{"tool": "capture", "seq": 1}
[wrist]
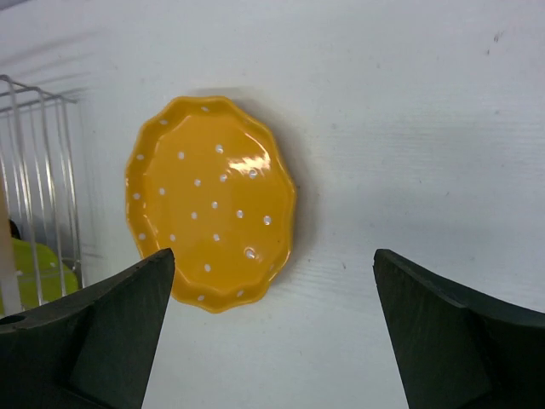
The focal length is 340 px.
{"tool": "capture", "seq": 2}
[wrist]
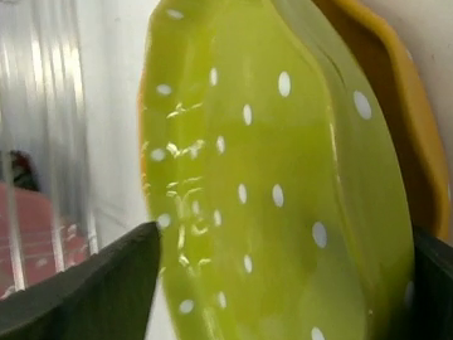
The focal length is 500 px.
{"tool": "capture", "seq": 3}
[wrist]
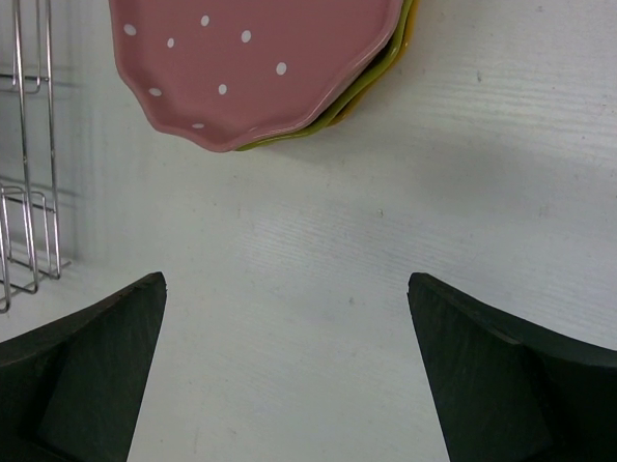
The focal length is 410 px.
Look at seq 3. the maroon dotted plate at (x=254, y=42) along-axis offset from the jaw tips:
13 cm
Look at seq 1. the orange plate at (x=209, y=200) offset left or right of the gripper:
Left 6 cm
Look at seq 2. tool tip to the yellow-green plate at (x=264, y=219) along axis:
3 cm
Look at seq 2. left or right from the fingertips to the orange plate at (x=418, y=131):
Right
